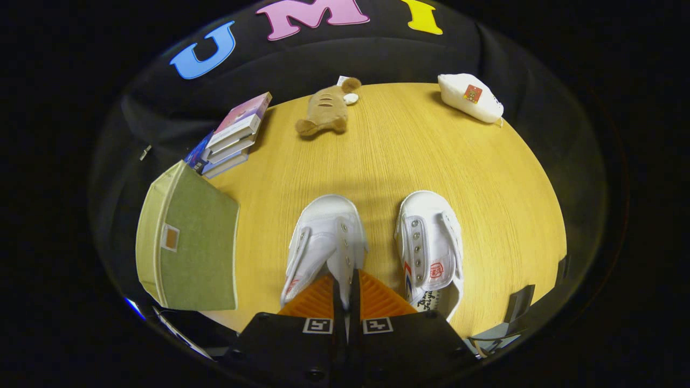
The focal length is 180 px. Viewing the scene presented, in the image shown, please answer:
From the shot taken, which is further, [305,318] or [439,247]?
[439,247]

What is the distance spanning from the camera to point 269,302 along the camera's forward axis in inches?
9.08

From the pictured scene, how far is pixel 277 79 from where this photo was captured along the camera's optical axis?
484 millimetres

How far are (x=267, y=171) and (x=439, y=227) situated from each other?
0.365 meters

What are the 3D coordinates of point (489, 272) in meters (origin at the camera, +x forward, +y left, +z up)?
(0.186, -0.212, -0.126)

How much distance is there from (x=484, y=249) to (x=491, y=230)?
1.50 inches

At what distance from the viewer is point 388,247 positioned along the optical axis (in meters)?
0.243

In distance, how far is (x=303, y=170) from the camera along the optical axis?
1.135 feet

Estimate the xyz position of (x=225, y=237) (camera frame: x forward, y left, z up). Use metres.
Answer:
(0.274, 0.241, -0.082)

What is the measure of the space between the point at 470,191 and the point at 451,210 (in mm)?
95

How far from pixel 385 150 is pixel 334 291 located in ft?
0.987

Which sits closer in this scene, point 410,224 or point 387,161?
point 410,224

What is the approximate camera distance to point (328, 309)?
0.083 metres

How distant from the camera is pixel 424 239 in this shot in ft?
0.600

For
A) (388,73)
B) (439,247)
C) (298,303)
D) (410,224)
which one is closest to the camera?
(298,303)

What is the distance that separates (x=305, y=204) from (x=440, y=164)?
0.851 feet

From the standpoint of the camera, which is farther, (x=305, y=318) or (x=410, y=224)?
(x=410, y=224)

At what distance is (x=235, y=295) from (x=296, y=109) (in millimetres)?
605

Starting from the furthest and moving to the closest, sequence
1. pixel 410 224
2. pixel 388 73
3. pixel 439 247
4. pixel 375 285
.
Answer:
pixel 388 73 → pixel 410 224 → pixel 439 247 → pixel 375 285

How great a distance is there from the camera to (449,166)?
28.7 centimetres

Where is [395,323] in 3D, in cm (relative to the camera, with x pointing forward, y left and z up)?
(6.2, -2.1, -6.6)

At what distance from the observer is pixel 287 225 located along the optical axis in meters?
0.294

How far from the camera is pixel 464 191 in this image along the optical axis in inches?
10.18
